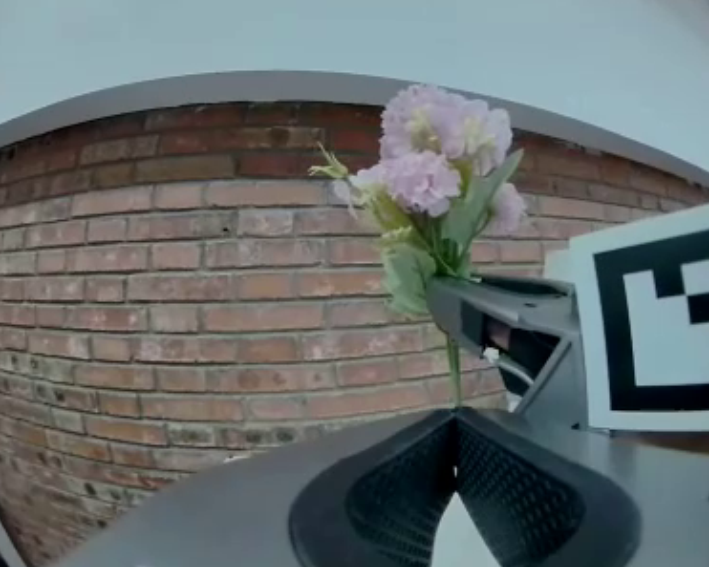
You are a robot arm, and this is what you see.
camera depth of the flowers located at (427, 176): 5.7 in
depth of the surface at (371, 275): 22.2 in
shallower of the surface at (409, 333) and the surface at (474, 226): The surface at (474, 226)
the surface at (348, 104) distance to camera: 22.1 in
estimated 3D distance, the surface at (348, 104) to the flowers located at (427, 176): 20.6 in
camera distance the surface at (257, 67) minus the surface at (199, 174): -5.6 in
